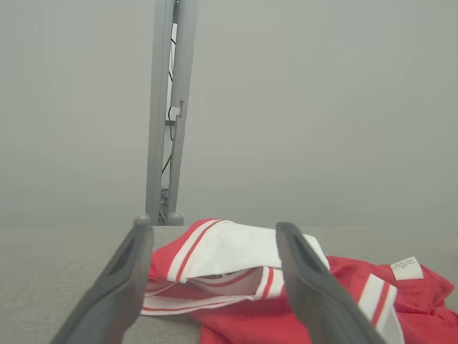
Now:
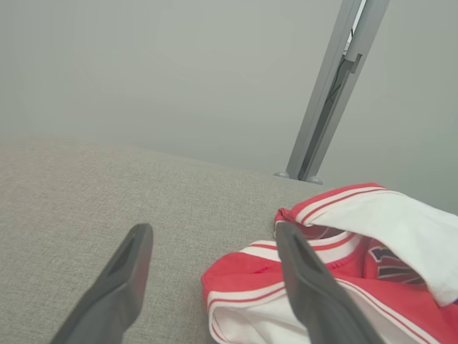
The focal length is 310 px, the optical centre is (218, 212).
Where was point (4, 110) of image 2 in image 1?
out of view
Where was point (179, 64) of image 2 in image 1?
[3, 127]
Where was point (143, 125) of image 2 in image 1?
out of view
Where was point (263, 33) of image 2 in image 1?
[85, 88]
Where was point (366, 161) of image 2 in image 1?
[216, 188]
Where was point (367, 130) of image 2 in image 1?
[208, 162]
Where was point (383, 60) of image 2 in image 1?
[204, 101]
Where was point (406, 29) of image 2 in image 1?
[215, 73]
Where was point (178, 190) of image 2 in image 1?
out of view
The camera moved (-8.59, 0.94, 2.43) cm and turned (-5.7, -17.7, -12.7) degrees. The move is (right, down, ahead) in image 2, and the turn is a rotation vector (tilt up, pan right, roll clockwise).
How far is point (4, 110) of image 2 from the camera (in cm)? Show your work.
Match in image 1: out of view, so can't triangulate
Depth by eye: about 69.5 cm
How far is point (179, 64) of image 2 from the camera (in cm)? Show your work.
Match in image 1: (3, 127)
Lens distortion: too large to triangulate
Depth by eye: about 59.3 cm
